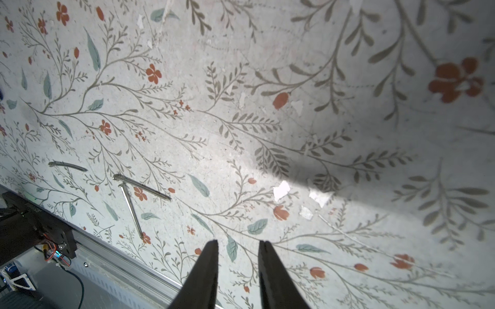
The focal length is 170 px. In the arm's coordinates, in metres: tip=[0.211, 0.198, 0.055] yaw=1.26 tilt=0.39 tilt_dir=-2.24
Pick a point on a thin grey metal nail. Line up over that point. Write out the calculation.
Thin grey metal nail: at (122, 185)
Spot straight below the gripper: (263, 198)
Gap right in the picture ≈ -0.161 m
Gap up in the picture ≈ -0.020 m (measured in the arm's xy plane; from this camera angle, the point appears above the landing spot)
Picture right, in the arm's axes = (cos(yaw), sin(yaw)) = (cos(1.26), sin(1.26)) = (0.306, 0.952)
Picture up, in the arm's axes = (-sin(yaw), cos(yaw)) = (-0.952, 0.306)
Move = gap right × picture right + gap up × picture up = -0.161 × (0.306, 0.952) + (-0.020) × (-0.952, 0.306) = (-0.030, -0.159) m
Target = tip + move = (0.211, 0.198) + (-0.030, -0.159) = (0.181, 0.039) m
Length of the move = √((-0.030)² + (-0.159)²) = 0.162 m
Lined up to begin with (within 0.02 m)? 0.162 ≥ 0.02, so no
